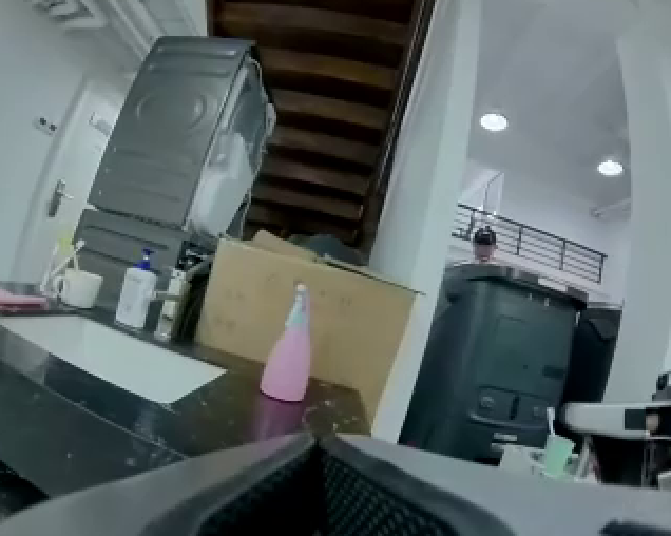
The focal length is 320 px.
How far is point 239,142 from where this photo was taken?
4.206ft

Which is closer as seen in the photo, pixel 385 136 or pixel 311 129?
pixel 385 136

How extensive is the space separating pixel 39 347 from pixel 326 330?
587 millimetres

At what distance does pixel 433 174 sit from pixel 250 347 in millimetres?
836

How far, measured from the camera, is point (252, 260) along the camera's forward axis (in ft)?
2.55

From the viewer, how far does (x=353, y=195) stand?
270.1cm

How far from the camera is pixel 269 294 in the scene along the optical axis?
0.77 m

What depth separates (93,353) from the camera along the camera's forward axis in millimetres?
571

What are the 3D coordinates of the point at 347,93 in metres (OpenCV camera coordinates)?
(0.086, -1.183, 2.029)

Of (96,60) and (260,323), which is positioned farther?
(96,60)

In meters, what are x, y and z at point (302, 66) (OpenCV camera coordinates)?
(-0.199, -1.307, 1.876)

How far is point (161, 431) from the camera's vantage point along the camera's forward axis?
294 mm

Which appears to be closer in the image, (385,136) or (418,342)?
(418,342)

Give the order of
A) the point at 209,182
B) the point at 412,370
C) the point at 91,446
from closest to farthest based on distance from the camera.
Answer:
the point at 91,446, the point at 412,370, the point at 209,182

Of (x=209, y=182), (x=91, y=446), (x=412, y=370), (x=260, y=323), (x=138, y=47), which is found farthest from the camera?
(x=138, y=47)

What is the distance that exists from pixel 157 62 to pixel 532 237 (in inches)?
168.47

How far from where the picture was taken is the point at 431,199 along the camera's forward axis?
3.411 ft

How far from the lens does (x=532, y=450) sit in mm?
702

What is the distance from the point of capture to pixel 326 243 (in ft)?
5.81

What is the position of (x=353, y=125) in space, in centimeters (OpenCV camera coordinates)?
(13.1, -100.3, 215.1)

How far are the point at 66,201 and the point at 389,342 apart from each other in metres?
3.03

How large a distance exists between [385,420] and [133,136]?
1426mm

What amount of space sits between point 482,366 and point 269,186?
7.692 ft
